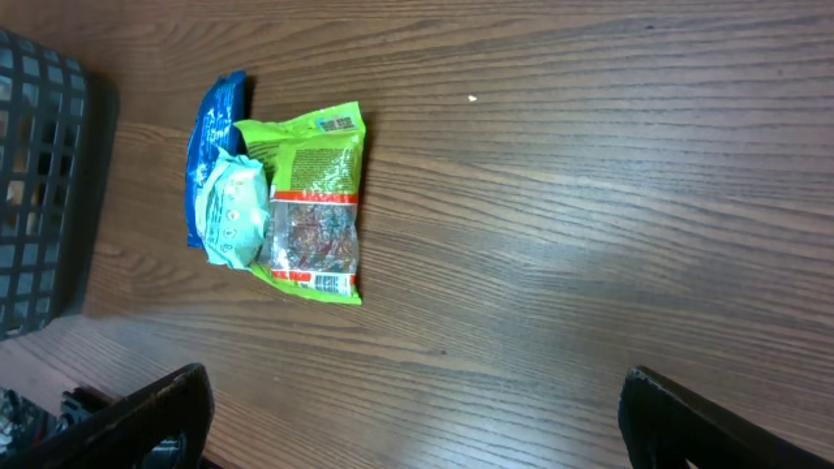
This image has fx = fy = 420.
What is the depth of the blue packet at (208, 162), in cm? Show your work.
True size ≈ 17.1 cm
Opposite edges: (188, 227), (237, 70)
Size in pixels = √((237 - 188)² + (227 - 70)²) = 164 px
Depth = focal length · true size / size in pixels = 420 · 17.1 / 164 = 43.8 cm
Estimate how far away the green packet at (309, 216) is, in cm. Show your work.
True size ≈ 17.1 cm
Opposite edges: (299, 117), (319, 300)
Size in pixels = √((319 - 299)² + (300 - 117)²) = 184 px
Depth = focal length · true size / size in pixels = 420 · 17.1 / 184 = 39.0 cm
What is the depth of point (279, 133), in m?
0.403
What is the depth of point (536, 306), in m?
0.333
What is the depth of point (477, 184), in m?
0.353
